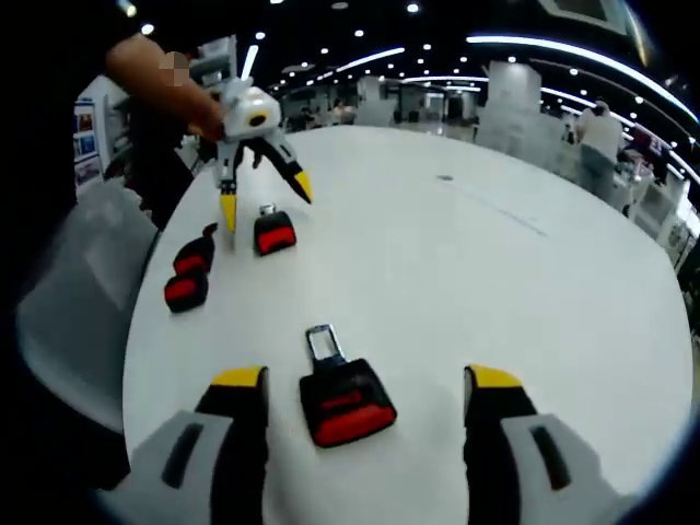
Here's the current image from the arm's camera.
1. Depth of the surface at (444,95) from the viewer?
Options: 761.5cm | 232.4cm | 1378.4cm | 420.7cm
420.7cm
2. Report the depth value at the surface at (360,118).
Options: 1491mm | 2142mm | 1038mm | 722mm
1491mm
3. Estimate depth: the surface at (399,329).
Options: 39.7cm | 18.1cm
18.1cm
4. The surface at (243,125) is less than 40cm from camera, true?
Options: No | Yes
Yes
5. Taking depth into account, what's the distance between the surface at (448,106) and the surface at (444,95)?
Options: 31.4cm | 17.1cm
31.4cm
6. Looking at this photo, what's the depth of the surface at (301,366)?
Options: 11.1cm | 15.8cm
15.8cm
